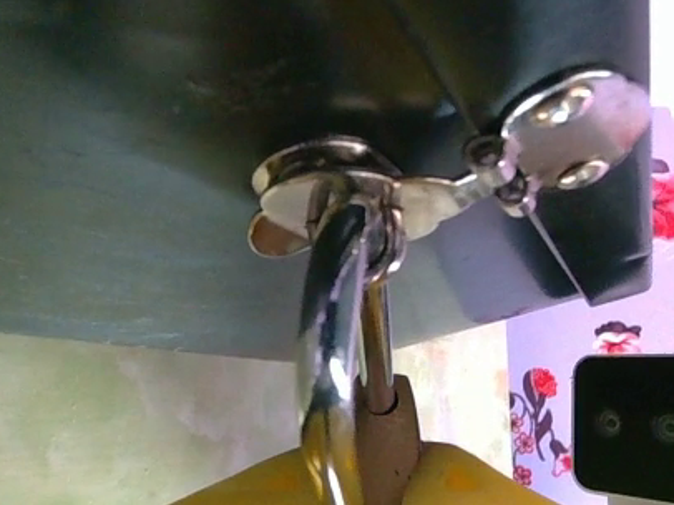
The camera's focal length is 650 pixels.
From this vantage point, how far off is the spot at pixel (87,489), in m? 0.150 metres
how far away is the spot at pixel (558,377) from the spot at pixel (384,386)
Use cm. 60.9 centimetres
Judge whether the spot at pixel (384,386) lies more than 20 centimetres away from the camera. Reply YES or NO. NO
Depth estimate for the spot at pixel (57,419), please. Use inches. 5.7 inches
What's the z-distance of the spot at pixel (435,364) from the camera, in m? 0.399 metres
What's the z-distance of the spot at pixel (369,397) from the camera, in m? 0.086 metres
